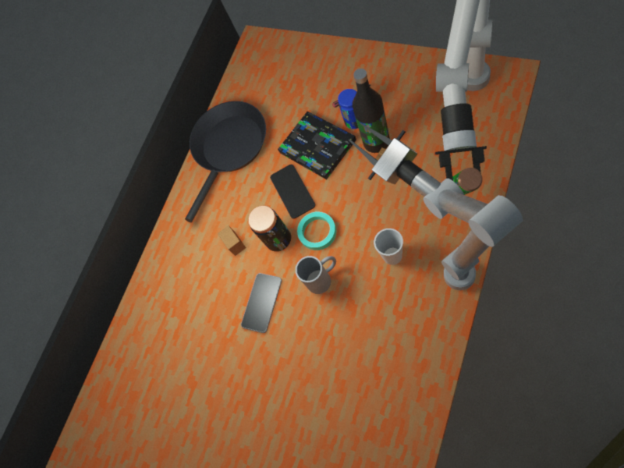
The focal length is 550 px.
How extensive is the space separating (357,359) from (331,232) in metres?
0.331

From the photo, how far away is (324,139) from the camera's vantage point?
1.545m

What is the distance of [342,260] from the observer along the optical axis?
56.11 inches

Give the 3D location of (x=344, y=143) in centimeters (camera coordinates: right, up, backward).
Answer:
(9.0, 25.1, -152.4)

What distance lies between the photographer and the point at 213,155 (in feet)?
5.381

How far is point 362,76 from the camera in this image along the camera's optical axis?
1257 mm

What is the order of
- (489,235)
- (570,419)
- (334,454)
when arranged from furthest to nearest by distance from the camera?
(570,419)
(334,454)
(489,235)

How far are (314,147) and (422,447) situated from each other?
0.824 metres

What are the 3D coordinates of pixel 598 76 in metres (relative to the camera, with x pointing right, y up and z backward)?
(1.144, 0.630, -2.180)

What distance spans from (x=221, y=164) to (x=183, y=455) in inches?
31.64

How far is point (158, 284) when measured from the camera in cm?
152.8

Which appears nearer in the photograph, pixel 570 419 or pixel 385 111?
pixel 385 111

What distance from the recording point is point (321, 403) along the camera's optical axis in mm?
1305

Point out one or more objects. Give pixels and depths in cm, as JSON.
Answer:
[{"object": "cup", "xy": [389, 245], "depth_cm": 138.9}, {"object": "jar", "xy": [347, 108], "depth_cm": 146.5}, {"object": "pan", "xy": [225, 142], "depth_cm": 164.7}, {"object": "box", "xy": [317, 144], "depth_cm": 154.4}]

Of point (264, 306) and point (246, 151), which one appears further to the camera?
point (246, 151)

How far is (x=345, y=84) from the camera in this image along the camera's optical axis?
1.627m

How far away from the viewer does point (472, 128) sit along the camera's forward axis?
124.9 centimetres

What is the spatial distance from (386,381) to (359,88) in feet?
2.274
